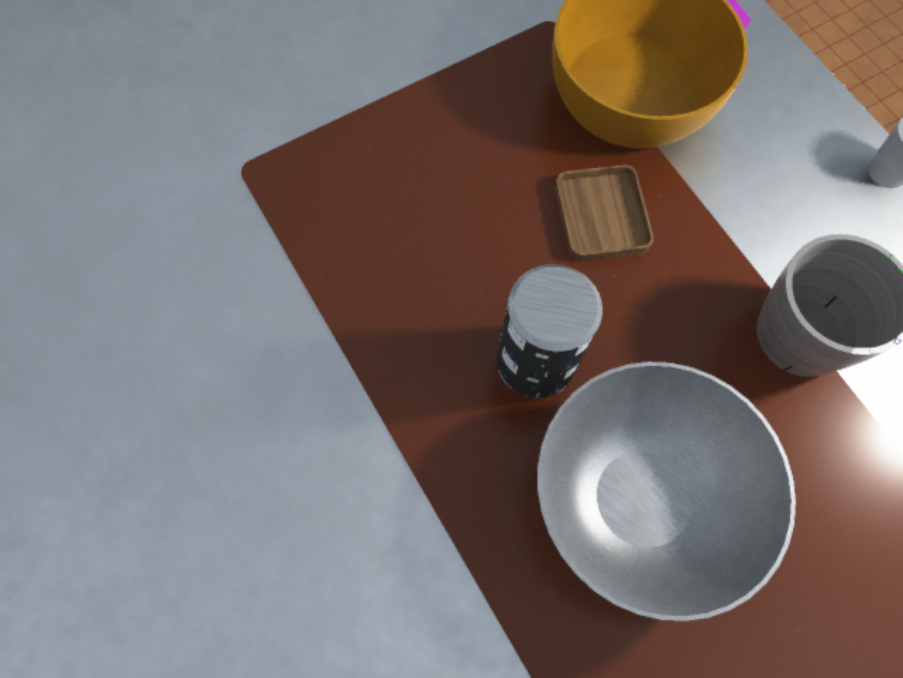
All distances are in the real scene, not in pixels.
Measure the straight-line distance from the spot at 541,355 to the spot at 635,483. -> 15.0 cm
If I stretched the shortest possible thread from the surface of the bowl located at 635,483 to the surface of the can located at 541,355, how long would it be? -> 1.5 cm
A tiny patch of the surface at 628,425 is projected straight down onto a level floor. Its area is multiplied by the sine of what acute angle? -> 50 degrees
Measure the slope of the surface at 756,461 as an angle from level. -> 65 degrees
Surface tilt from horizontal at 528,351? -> 89 degrees
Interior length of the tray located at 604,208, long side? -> 8.1 cm
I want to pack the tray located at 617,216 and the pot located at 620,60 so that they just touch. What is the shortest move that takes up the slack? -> 1.7 cm
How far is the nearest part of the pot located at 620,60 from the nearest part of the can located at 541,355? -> 17.6 cm
